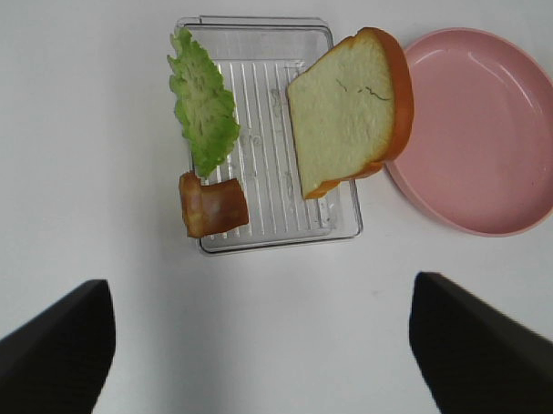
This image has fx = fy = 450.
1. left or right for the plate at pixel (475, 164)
right
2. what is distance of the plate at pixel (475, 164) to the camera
45.4cm
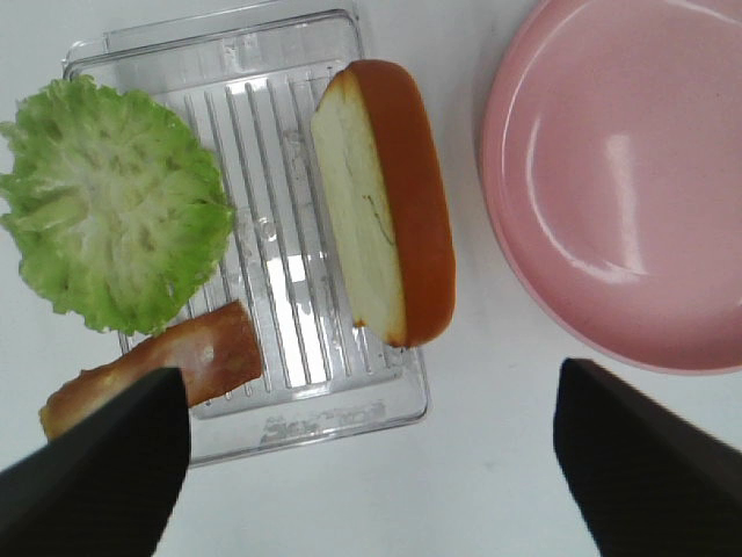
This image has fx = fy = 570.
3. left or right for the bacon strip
left
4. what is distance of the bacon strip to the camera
30.2cm
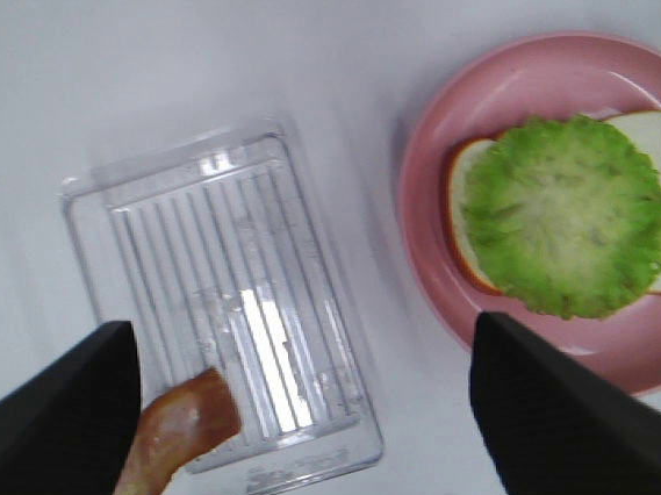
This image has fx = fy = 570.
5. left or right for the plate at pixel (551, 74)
right
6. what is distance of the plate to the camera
35.6cm
